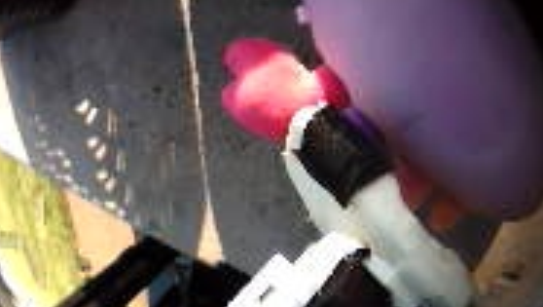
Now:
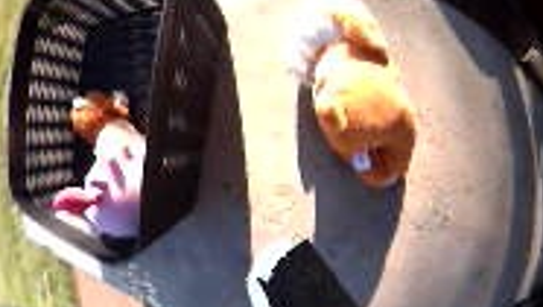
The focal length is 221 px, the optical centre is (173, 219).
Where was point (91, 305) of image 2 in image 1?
[83, 230]
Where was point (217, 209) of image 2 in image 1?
out of view
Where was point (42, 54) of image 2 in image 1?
out of view
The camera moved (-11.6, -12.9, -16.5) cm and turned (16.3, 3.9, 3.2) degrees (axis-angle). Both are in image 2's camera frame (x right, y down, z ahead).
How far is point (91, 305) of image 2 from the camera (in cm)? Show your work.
Match in image 1: (83, 230)
Lens distortion: too large to triangulate
Depth ≈ 162.3 cm
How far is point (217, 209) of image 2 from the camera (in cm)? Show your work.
Match in image 1: out of view, so can't triangulate
Depth ≈ 30.2 cm
